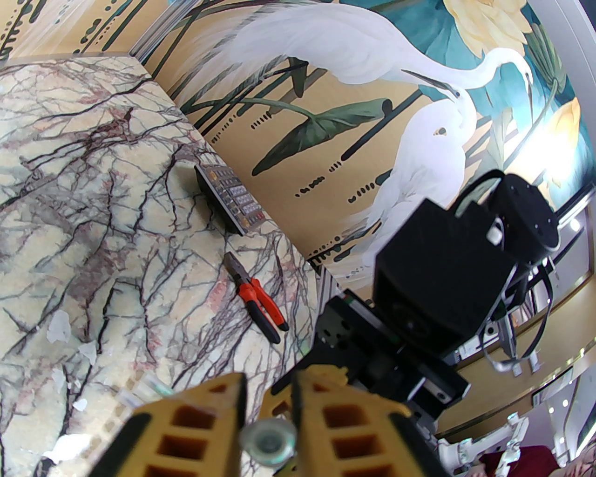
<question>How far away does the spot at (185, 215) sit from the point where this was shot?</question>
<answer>46.8 cm.</answer>
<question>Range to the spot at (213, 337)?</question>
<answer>37.9 cm.</answer>
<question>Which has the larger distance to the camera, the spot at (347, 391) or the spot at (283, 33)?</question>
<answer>The spot at (283, 33).</answer>
